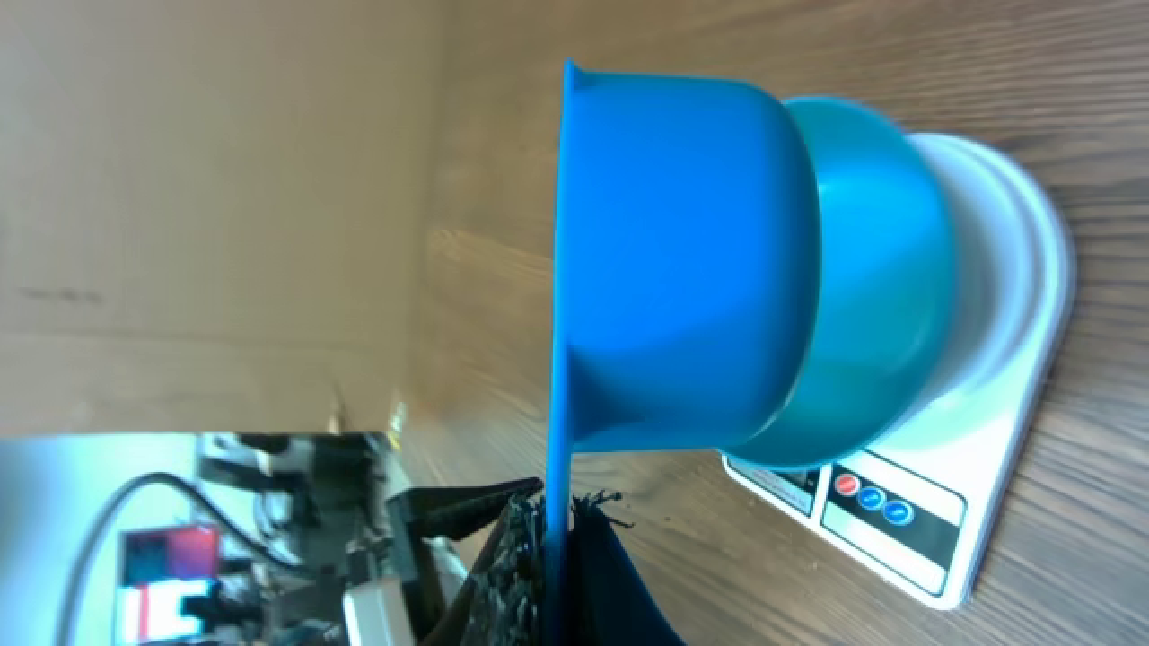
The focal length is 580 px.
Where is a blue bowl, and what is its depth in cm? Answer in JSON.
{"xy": [887, 296], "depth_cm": 28.2}
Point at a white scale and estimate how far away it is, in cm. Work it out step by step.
Position in the image: (900, 503)
Endpoints: (834, 545), (1041, 191)
Size in the image = sqrt((1041 - 834)^2 + (545 - 191)^2) = 410 px
Physical size: about 20.1 cm
Depth = focal length * physical size / size in the image = 580 * 20.1 / 410 = 28.4 cm
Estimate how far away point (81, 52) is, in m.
0.701
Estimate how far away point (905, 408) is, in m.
0.214
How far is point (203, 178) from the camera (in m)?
0.806
